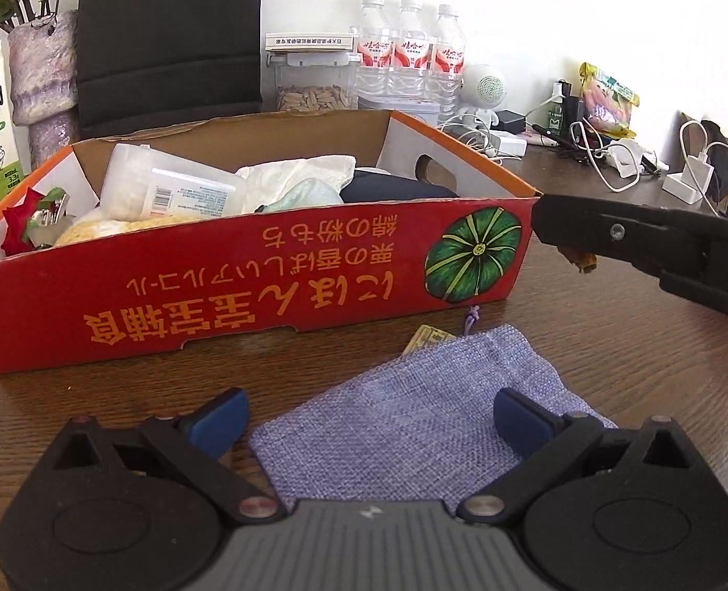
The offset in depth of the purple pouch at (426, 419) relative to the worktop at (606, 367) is -4.5 cm.
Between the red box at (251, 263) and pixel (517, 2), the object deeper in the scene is pixel (517, 2).
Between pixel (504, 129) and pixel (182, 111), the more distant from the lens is pixel (504, 129).
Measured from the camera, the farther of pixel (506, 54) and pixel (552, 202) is pixel (506, 54).
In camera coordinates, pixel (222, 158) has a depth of 33.1 cm.
